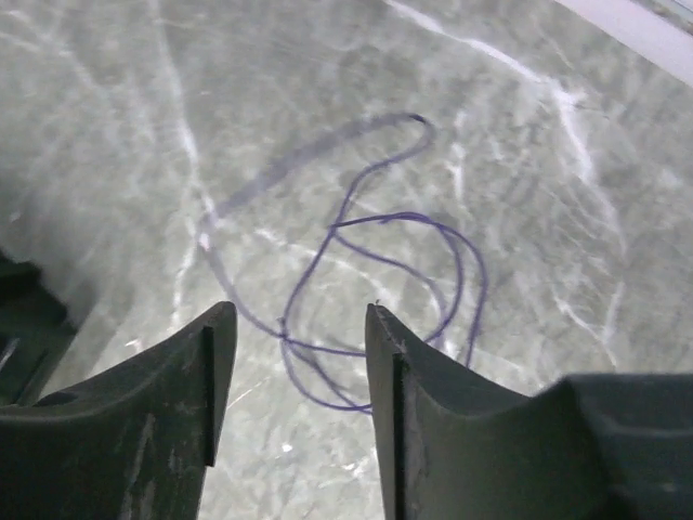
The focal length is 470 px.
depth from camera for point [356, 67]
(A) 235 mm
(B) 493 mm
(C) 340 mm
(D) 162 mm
(A) 235 mm
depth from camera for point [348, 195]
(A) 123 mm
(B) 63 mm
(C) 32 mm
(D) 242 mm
(D) 242 mm
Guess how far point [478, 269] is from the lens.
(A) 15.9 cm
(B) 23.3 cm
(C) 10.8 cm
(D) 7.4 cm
(B) 23.3 cm
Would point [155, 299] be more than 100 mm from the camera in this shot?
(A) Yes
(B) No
(A) Yes
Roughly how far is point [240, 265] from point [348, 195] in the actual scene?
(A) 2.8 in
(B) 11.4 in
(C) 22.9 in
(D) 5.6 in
(A) 2.8 in
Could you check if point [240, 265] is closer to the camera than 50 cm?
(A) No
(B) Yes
(B) Yes
